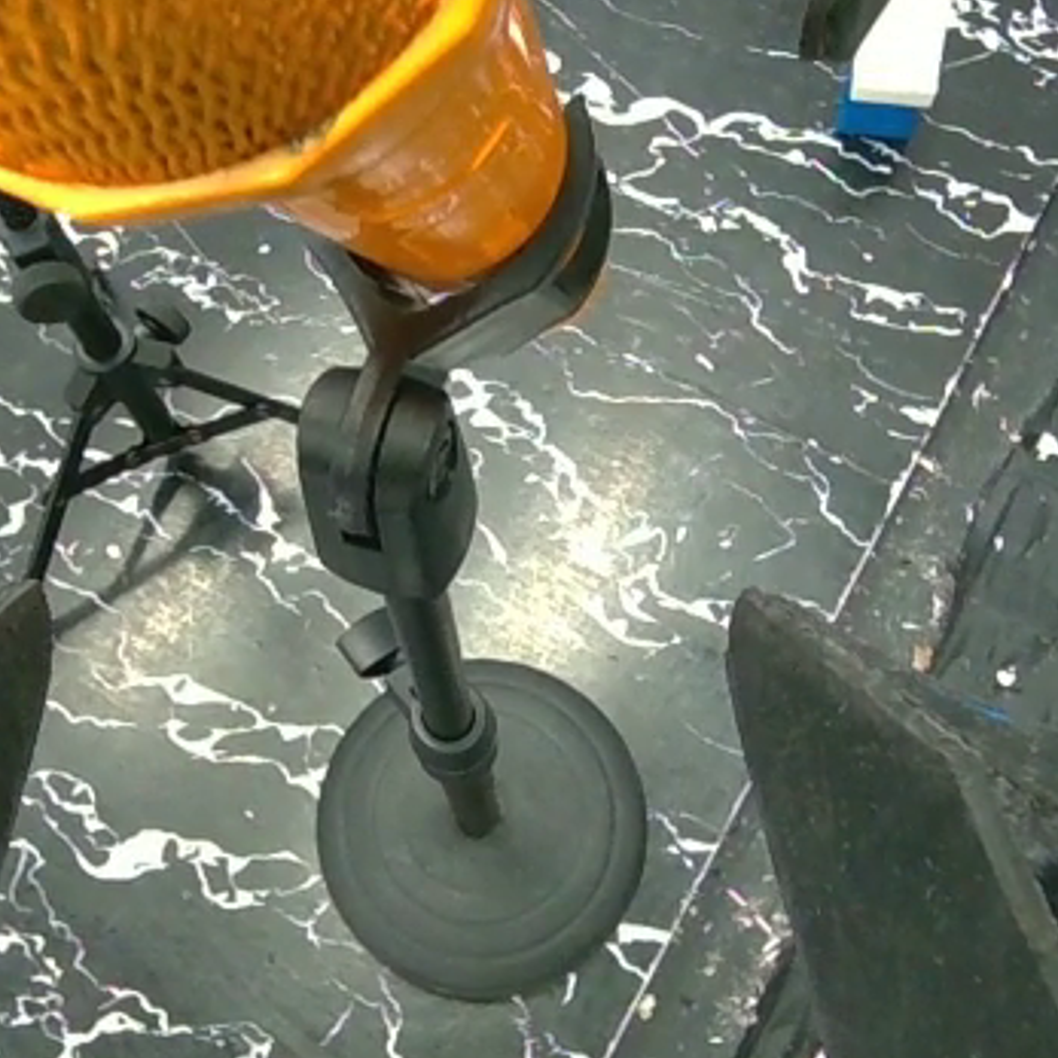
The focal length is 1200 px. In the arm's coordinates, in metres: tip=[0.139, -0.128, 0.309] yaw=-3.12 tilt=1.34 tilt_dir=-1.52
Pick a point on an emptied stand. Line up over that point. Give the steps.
Emptied stand: at (474, 882)
Going straight down, the gripper lands at: (495, 909)
Offset right in the image ≈ -0.007 m
Offset up in the image ≈ 0.009 m
Image right, in the arm's axes = (cos(yaw), sin(yaw)) = (cos(-3.12), sin(-3.12)) = (-1.000, -0.022)
Image up, in the arm's axes = (-sin(yaw), cos(yaw)) = (0.022, -1.000)
Move = offset right × image right + offset up × image up = -0.007 × (-1.000, -0.022) + 0.009 × (0.022, -1.000) = (0.007, -0.009) m
Target = tip + move = (0.139, -0.128) + (0.007, -0.009) = (0.146, -0.137) m
Length of the move = √(0.007² + (-0.009)²) = 0.011 m
Lined up before moving (within 0.02 m)? 0.011 < 0.02, so yes
